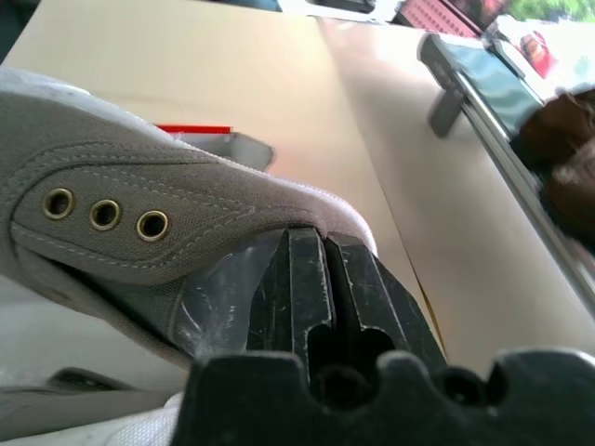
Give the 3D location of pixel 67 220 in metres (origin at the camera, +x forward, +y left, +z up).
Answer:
(0.097, 0.060, 0.001)

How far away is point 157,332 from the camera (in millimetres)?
113

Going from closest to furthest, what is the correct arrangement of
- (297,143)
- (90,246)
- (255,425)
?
1. (255,425)
2. (90,246)
3. (297,143)

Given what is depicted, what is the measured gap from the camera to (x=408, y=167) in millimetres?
397

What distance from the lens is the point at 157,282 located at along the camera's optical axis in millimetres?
100

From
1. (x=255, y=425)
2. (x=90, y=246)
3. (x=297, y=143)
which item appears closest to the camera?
(x=255, y=425)

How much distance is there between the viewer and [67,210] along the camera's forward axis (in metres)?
0.097

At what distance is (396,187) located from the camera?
1.218 ft

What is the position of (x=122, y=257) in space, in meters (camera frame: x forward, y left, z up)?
(0.097, 0.045, -0.009)

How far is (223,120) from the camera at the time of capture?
39.1cm

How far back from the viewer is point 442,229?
34.5 centimetres

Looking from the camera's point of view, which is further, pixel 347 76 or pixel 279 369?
pixel 347 76

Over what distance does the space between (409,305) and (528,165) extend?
26.3cm

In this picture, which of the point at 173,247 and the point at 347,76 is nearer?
the point at 173,247

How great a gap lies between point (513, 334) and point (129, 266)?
0.999 feet

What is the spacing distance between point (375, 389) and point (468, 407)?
1.3 cm

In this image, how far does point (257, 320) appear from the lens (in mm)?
70

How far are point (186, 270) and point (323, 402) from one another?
57 mm

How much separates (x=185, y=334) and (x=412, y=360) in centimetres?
7.4

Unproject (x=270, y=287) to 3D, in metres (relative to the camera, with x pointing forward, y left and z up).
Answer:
(0.075, 0.005, -0.013)

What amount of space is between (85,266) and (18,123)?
0.047 m

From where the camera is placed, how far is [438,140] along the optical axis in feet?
1.460

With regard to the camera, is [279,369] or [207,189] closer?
[279,369]
